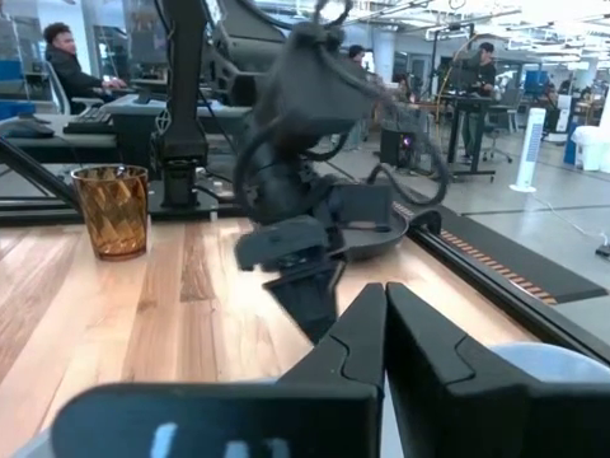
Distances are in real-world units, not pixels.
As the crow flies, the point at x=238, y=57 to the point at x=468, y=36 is 521.3 centimetres.
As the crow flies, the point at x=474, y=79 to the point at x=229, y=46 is 482.4 centimetres.
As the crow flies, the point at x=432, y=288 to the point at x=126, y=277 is 38.4 centimetres.
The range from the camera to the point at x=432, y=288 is 51.0 centimetres.
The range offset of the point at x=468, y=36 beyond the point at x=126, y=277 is 414.9 centimetres.
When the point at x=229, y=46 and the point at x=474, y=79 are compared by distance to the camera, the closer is the point at x=229, y=46.
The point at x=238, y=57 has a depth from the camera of 35.5 centimetres.
